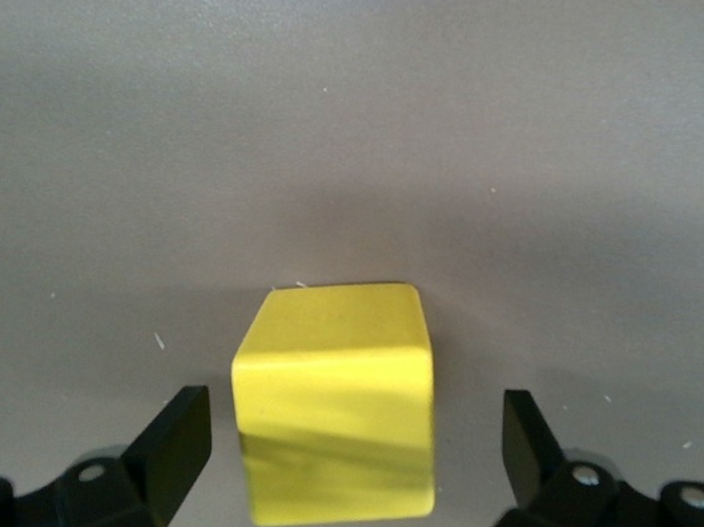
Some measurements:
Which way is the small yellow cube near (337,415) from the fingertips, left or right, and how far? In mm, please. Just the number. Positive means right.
-4

